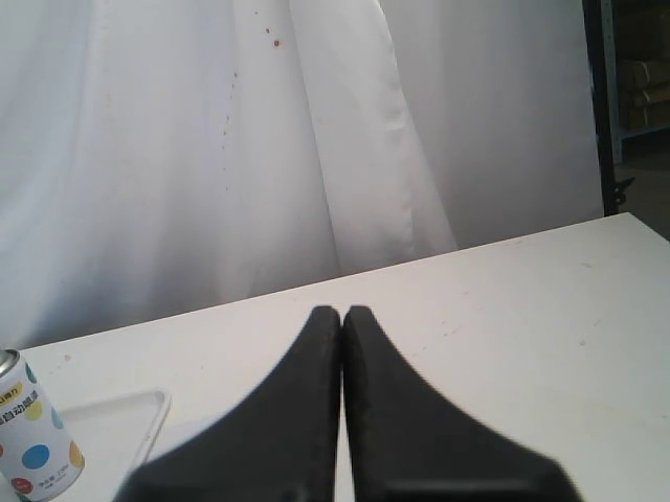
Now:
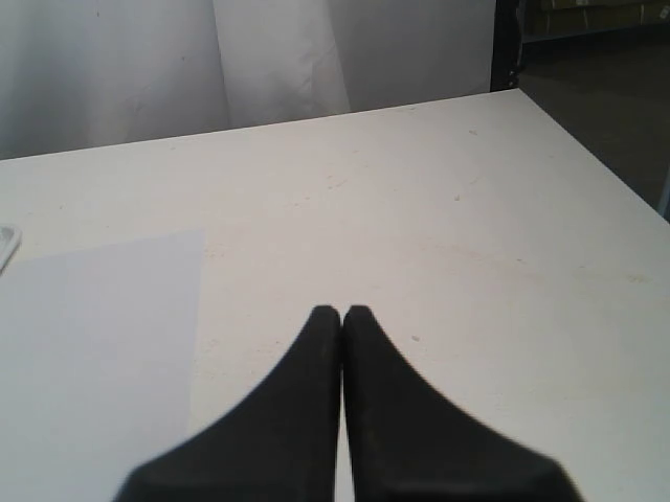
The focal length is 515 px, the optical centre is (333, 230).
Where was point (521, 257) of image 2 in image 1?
[669, 412]
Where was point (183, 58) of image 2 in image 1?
[296, 219]
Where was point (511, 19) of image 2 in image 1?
[606, 143]
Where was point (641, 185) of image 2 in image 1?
out of view
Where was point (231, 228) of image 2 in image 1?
hidden
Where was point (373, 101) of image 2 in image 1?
[475, 235]
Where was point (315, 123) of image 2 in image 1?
[422, 266]
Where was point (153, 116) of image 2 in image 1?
[272, 271]
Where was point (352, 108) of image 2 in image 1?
[459, 245]
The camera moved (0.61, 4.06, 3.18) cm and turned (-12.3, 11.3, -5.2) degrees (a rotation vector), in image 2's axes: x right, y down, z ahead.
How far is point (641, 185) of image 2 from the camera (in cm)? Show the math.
Match in image 1: out of view, so can't triangulate
Depth by eye ≈ 168.6 cm
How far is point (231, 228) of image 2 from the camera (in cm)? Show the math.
Match in image 1: hidden, so can't triangulate
Depth by eye ≈ 47.9 cm
